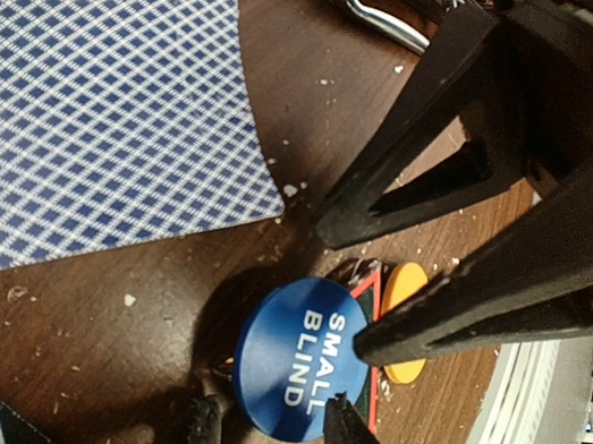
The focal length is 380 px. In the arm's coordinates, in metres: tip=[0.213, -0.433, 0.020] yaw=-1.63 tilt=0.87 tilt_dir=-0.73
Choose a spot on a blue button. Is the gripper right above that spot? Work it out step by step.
Blue button: at (296, 360)
Going straight down, the gripper lands at: (271, 414)
Gap right in the picture ≈ 0.006 m
Gap up in the picture ≈ 0.014 m
Picture right, in the arm's axes = (cos(yaw), sin(yaw)) = (cos(-1.63), sin(-1.63)) = (-0.059, -0.998)
Picture up, in the arm's axes = (-sin(yaw), cos(yaw)) = (0.998, -0.059)
Move = gap right × picture right + gap up × picture up = 0.006 × (-0.059, -0.998) + 0.014 × (0.998, -0.059) = (0.014, -0.007) m
Goal = tip + move = (0.213, -0.433) + (0.014, -0.007) = (0.227, -0.440) m
Length of the move = √(0.014² + (-0.007)²) = 0.016 m
Lined up (within 0.02 m)? 0.016 < 0.02, so yes
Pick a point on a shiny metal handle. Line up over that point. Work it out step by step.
Shiny metal handle: at (379, 20)
Going straight down, the gripper lands at: (271, 414)
Gap right in the picture ≈ 0.062 m
Gap up in the picture ≈ 0.157 m
Picture right, in the arm's axes = (cos(yaw), sin(yaw)) = (cos(-1.63), sin(-1.63)) = (-0.059, -0.998)
Picture up, in the arm's axes = (-sin(yaw), cos(yaw)) = (0.998, -0.059)
Move = gap right × picture right + gap up × picture up = 0.062 × (-0.059, -0.998) + 0.157 × (0.998, -0.059) = (0.153, -0.071) m
Goal = tip + move = (0.213, -0.433) + (0.153, -0.071) = (0.366, -0.504) m
Length of the move = √(0.153² + (-0.071)²) = 0.169 m
Lined up before the move (within 0.02 m)? 0.169 ≥ 0.02, so no
